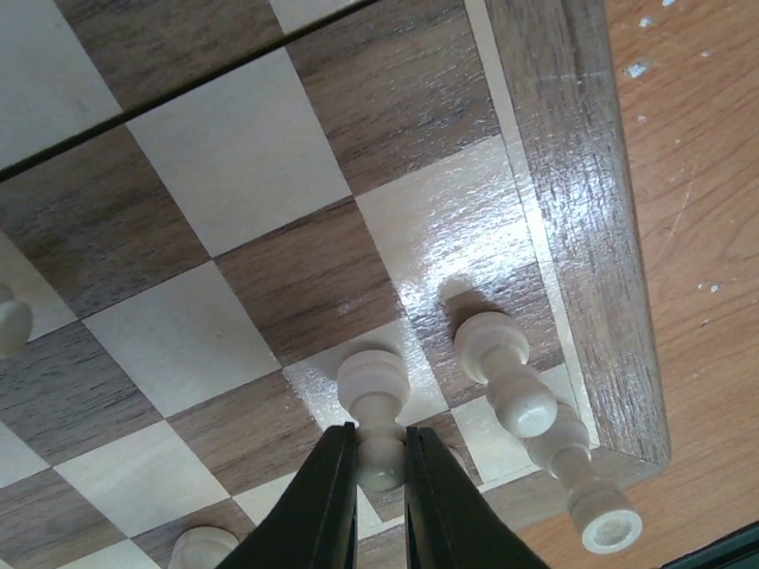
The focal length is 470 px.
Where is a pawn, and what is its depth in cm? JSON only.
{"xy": [491, 346], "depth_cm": 9.8}
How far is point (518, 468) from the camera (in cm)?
12.8
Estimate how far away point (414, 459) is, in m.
0.078
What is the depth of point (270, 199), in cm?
8.8
